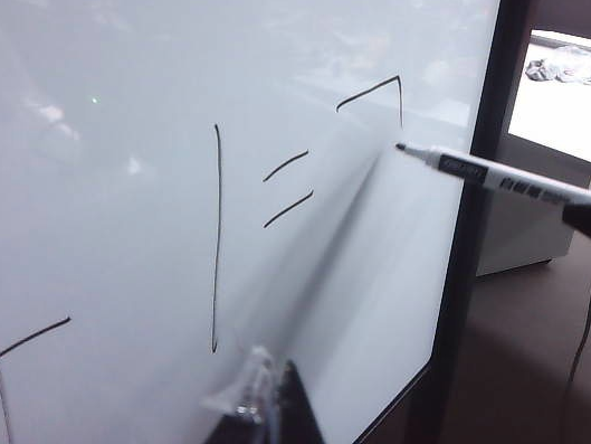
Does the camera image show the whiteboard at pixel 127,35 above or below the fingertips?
above

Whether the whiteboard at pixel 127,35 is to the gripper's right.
no

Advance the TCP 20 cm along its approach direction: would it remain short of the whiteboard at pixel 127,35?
no

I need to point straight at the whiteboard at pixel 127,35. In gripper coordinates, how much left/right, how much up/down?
left 5.9 cm, up 3.7 cm

